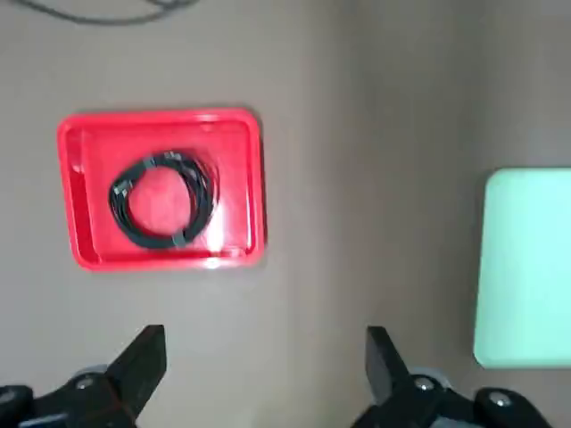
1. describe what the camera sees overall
A shallow red tray with a coiled black cable in it sits on the left, and a pale mint green object with rounded corners is cut off by the right edge. Two black gripper fingers reach in from the bottom, and part of a dark cable shows at the top left.
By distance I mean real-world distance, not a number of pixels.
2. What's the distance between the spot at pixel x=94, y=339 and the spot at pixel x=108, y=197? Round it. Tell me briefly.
Around 0.28 meters, point to point.
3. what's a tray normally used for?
It's used for holding or carrying small items together.
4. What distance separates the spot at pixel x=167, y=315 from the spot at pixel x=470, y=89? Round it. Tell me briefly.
I'd say 0.69 meters.
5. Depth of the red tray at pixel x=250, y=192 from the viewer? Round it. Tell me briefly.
I'd estimate 0.62 meters.
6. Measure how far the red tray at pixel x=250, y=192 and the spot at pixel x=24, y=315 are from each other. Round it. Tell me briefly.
Roughly 0.49 meters in a straight line.
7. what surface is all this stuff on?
A plain, smooth grey surface
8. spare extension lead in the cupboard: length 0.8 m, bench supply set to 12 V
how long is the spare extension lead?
The spare extension lead is 0.8 m long.
